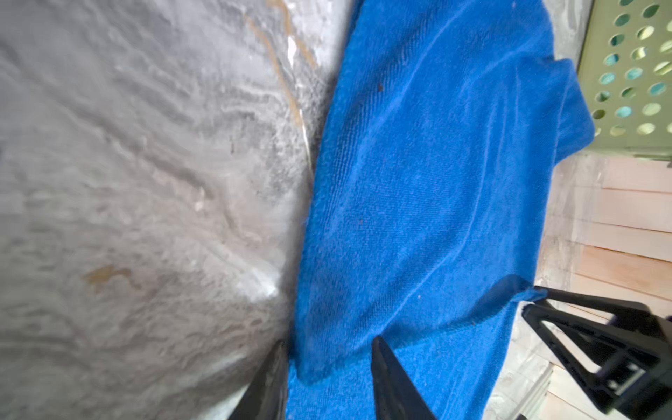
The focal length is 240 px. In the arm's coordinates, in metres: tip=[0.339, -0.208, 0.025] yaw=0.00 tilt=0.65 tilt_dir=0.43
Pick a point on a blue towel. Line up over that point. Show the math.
Blue towel: pixel (458, 112)
Going straight down, the gripper lands at: (317, 340)
Offset right in the picture ≈ 0.080 m
Offset up in the picture ≈ 0.092 m
Picture right, in the arm's axes = (cos(yaw), sin(yaw)) = (cos(0.00), sin(0.00)) = (1.000, 0.000)
Picture up, in the arm's axes = (-sin(yaw), cos(yaw)) = (0.000, 1.000)
Move = offset right · picture right + offset up · picture up = 0.080 · (1.000, 0.000) + 0.092 · (0.000, 1.000) = (0.080, 0.092) m
New position = tip + move = (0.339, -0.208) + (0.080, 0.092) = (0.419, -0.116) m
Distance to move = √(0.080² + 0.092²) = 0.122 m
Lined up to begin with (within 0.02 m)? 0.122 ≥ 0.02, so no
